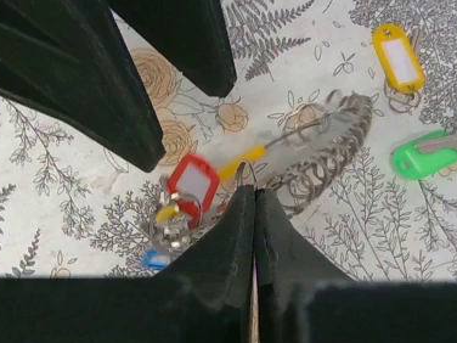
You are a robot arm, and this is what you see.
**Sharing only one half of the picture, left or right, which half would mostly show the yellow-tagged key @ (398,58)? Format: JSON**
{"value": "right"}

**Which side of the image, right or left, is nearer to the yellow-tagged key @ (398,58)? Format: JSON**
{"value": "right"}

